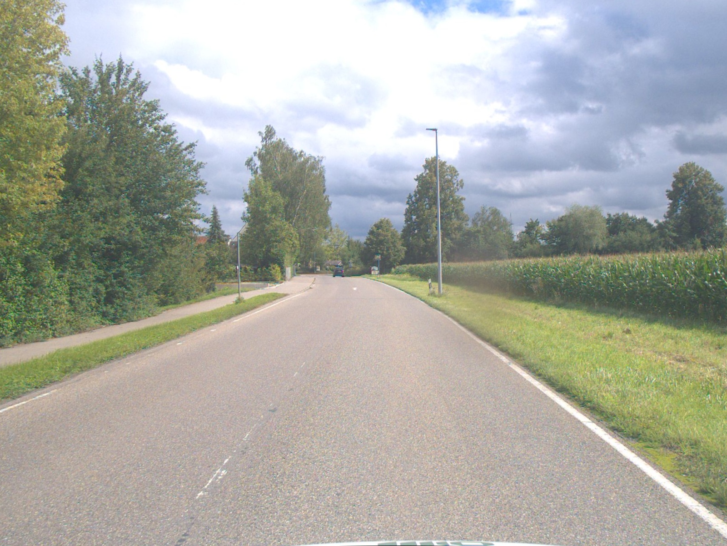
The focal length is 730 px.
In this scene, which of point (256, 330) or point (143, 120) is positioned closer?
point (256, 330)

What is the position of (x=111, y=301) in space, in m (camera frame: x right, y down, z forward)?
(-9.60, 1.05, 28.49)

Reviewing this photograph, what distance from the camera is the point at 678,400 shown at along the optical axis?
7.89 meters

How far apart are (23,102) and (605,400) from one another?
1509cm

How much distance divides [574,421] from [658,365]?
4.19 m

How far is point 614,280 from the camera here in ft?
88.3

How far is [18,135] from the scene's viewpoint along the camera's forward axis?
56.8ft

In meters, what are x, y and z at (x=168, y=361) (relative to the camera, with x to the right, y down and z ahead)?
(-3.27, 1.41, 12.50)

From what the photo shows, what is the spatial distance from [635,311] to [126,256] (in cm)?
1816

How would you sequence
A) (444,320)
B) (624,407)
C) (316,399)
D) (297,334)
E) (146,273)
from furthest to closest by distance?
(146,273), (444,320), (297,334), (316,399), (624,407)

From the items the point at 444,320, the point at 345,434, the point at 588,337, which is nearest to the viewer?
the point at 345,434

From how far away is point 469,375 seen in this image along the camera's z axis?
33.3 feet

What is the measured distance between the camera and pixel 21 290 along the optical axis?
65.0ft

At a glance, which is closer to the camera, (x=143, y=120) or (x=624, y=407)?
(x=624, y=407)

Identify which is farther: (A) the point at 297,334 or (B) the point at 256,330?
(B) the point at 256,330

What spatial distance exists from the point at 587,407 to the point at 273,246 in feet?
210

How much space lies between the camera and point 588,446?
6149 mm

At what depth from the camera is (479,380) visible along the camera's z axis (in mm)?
9698

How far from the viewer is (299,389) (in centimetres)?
916

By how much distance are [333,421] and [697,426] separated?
3382mm

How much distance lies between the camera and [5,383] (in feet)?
32.0

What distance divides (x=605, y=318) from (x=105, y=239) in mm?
18154

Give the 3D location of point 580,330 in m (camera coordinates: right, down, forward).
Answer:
(4.97, 1.25, 16.63)
